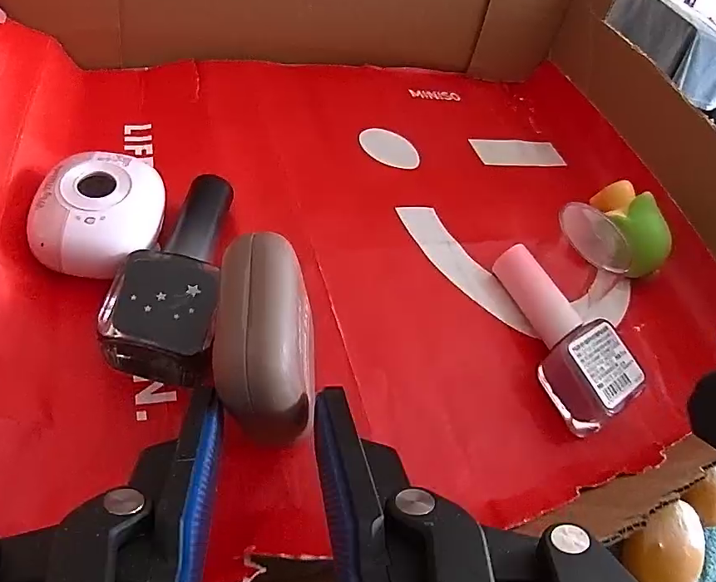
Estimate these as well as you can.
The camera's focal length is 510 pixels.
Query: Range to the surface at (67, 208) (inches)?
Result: 5.6 in
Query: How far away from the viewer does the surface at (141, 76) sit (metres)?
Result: 0.237 m
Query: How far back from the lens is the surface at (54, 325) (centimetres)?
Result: 14.0 cm
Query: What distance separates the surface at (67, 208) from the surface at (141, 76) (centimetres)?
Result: 13.1 cm
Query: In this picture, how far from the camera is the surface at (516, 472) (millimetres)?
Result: 160 mm
